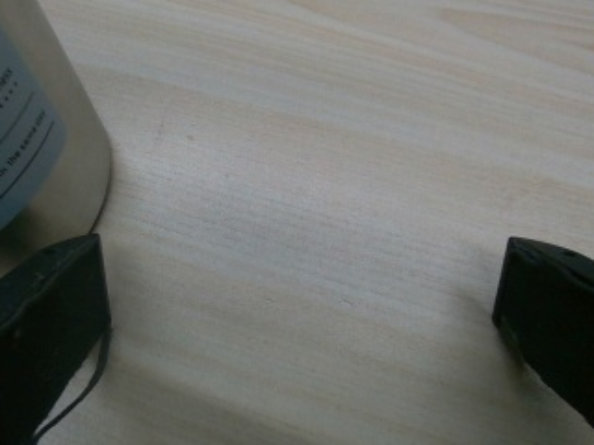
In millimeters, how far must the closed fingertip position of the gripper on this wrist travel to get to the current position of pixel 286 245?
6

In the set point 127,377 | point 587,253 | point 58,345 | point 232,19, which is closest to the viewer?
point 58,345

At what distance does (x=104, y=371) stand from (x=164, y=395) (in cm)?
1.5

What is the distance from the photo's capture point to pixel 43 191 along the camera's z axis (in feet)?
0.266

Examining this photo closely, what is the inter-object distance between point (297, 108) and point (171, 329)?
3.03 inches

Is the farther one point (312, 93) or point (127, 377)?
point (312, 93)

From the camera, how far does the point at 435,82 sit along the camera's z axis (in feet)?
0.453

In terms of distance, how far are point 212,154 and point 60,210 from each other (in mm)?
49

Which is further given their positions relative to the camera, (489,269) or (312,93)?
(312,93)

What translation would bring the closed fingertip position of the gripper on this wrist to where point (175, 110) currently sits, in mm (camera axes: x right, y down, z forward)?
(-38, -42, 13)

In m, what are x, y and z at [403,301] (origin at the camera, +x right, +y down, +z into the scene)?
(0.026, 0.020, 0.103)

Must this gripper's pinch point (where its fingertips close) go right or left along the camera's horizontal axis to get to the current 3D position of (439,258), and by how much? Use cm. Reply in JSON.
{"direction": "right", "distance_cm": 3.7}

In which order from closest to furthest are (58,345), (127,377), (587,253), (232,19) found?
(58,345)
(127,377)
(587,253)
(232,19)

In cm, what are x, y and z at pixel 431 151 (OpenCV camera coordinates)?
(4.0, -2.2, 12.5)

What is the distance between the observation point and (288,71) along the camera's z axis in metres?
0.136

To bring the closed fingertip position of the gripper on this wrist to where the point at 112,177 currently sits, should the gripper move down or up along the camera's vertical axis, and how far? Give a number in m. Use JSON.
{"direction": "up", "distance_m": 0.020}

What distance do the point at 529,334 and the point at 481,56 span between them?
0.104m

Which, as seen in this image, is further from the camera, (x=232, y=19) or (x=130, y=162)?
(x=232, y=19)

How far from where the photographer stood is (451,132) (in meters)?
0.129

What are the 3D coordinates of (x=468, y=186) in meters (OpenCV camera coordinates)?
(0.049, -0.010, 0.120)

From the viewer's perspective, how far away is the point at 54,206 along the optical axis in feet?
0.252

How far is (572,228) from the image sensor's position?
0.381ft

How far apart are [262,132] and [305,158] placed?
0.052ft

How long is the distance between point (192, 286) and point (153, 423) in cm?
3.2

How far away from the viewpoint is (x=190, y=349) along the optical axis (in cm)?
9.4

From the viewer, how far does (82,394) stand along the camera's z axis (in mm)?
87

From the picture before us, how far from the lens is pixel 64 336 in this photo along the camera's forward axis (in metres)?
0.065
